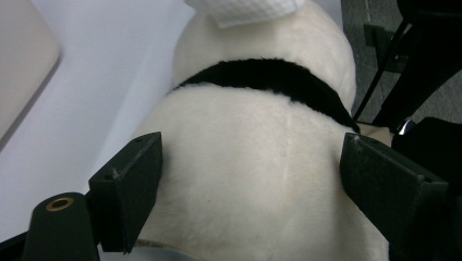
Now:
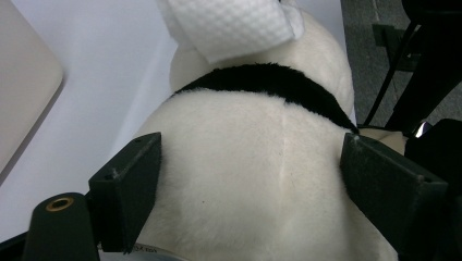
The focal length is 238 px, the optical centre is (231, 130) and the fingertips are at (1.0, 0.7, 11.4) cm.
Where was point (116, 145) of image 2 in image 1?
[111, 136]
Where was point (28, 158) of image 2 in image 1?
[19, 141]
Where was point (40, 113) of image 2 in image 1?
[34, 92]
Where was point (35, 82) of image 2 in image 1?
[30, 57]
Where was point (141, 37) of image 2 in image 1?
[139, 19]
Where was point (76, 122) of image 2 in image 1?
[72, 104]
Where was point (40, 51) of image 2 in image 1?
[37, 24]
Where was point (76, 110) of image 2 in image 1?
[72, 91]
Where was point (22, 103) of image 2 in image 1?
[16, 80]
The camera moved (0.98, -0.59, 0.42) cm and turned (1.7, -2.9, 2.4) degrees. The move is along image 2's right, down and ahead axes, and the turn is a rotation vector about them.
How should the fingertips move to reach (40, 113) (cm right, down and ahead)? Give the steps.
Match in image 1: (34, 92)
Lens distortion: small
Without the rotation = (34, 92) rotated by (-1.7, 2.9, -2.4) degrees = (53, 108)
Shift in x = 53 - 40 = 13 px
Pixels from centre = 53 - 231 = -178 px
Depth = (focal length × move right - pixels from centre × move ahead) / shift = (238 × 0.98 - (-178) × 0.42) / 13 = (233.24 - (-74.76)) / 13 = 308 / 13 = 23.7 cm
Right of the camera ≈ -19.2 cm
Down from the camera ≈ -1.7 cm
From the fingertips = (right, down, depth) - fingertips = (-19.2, -1.7, 23.7) - (1.0, 0.7, 11.4) = (-20.2, -2.4, 12.3) cm
Between the fingers? no
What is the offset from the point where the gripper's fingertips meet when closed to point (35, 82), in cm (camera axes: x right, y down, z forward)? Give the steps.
Match in image 1: (30, 57)
Lens distortion: small
Without the rotation = (30, 57) rotated by (-1.7, 2.9, -2.4) degrees = (49, 75)
Shift in x = 49 - 35 = 14 px
Pixels from centre = 49 - 231 = -182 px
Depth = (focal length × move right - pixels from centre × move ahead) / shift = (238 × 0.98 - (-182) × 0.42) / 14 = (233.24 - (-76.44)) / 14 = 309.68 / 14 = 22.1 cm
Right of the camera ≈ -18.5 cm
Down from the camera ≈ -4.6 cm
From the fingertips = (right, down, depth) - fingertips = (-18.5, -4.6, 22.1) - (1.0, 0.7, 11.4) = (-19.5, -5.3, 10.7) cm
Between the fingers? no
